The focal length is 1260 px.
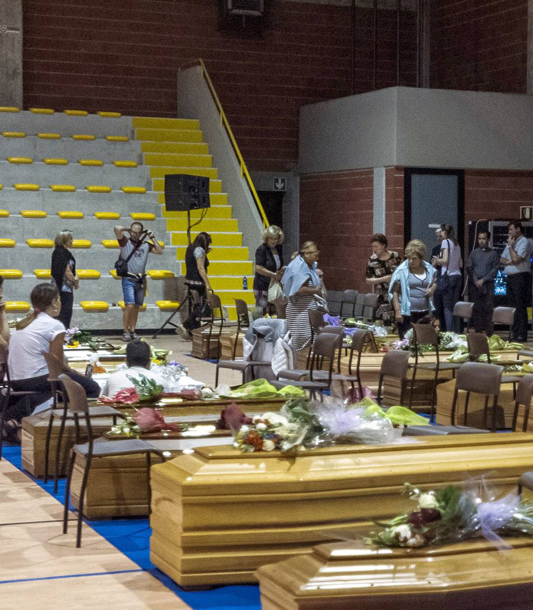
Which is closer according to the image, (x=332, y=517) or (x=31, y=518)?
(x=332, y=517)

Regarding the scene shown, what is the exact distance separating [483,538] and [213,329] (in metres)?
10.4

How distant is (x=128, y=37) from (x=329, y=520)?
52.6 ft

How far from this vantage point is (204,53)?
2047cm

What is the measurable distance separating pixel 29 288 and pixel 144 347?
352 inches

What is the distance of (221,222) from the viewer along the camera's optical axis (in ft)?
60.9

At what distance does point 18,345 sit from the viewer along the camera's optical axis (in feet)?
25.9

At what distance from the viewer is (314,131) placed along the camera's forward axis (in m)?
20.1

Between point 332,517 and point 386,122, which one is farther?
point 386,122

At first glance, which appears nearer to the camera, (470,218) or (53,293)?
(53,293)

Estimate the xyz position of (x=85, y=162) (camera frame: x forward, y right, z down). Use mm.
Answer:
(18820, -2659, -2103)

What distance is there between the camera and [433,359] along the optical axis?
10432mm

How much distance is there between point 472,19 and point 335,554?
55.2ft

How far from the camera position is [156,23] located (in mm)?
20170

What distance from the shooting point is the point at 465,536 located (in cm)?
416

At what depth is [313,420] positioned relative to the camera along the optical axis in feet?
17.4

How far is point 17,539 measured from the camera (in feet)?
19.2

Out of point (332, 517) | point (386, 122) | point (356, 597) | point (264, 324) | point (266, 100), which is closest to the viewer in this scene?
point (356, 597)

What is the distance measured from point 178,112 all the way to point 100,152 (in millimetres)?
1946

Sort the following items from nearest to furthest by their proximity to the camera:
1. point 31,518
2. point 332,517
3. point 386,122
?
point 332,517 → point 31,518 → point 386,122

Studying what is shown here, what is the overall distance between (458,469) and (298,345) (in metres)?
4.89

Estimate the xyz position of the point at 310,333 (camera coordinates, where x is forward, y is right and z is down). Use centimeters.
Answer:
(1011, 35, 23)

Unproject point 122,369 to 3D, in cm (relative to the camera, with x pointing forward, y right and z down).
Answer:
(780, -88, 40)
